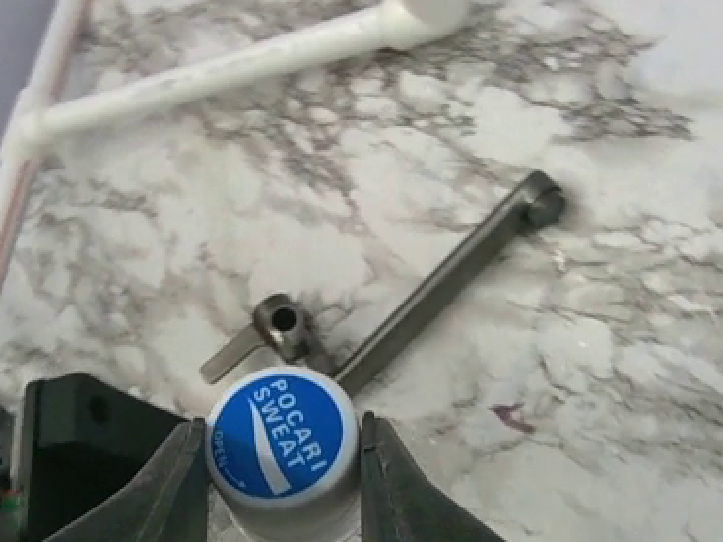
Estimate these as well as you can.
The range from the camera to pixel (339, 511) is 0.137 m.
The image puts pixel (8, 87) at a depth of 0.718 m.
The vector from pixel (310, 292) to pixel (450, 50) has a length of 0.176 m.
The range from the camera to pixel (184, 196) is 0.604 m.
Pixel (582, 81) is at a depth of 0.436 m.
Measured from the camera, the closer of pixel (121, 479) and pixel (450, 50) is pixel (121, 479).
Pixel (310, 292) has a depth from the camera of 0.519 m.
